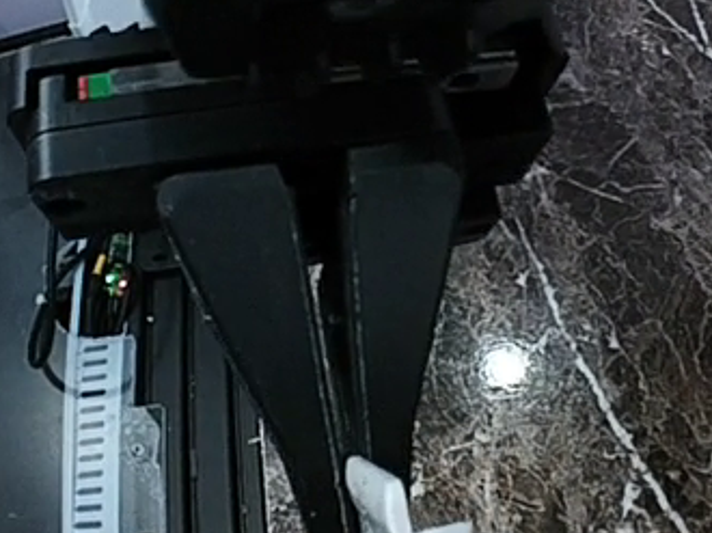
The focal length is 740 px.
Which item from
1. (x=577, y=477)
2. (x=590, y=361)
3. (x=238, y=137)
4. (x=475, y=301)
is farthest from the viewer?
(x=475, y=301)

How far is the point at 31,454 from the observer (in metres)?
0.43

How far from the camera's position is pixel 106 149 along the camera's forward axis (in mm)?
110

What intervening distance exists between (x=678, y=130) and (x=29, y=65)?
49.6 centimetres

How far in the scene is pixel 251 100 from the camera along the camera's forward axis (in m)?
0.11

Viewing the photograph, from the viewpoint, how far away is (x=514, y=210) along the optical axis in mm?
490

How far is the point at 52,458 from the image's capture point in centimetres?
43.2

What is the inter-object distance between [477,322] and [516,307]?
0.03 m

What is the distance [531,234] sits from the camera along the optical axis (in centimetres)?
47.8

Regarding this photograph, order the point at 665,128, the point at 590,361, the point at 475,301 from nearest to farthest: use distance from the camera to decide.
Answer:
the point at 590,361, the point at 475,301, the point at 665,128

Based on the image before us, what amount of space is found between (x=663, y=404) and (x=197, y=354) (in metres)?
0.29

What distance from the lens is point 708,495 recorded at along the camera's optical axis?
37.4 centimetres

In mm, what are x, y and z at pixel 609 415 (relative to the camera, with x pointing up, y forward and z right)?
(-88, 408, 147)

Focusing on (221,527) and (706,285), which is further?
(706,285)

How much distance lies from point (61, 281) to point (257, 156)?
43.7 centimetres

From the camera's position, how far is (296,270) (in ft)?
0.37

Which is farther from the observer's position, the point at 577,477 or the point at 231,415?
the point at 231,415

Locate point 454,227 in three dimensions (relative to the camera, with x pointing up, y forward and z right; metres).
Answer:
(0.006, 0.118, 0.016)

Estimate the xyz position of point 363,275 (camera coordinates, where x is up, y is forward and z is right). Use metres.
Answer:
(-0.001, 0.116, 0.001)

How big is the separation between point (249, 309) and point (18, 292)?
451mm

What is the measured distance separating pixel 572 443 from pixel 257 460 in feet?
0.60

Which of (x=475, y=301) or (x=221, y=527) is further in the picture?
(x=475, y=301)

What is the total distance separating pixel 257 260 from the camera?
0.370 ft
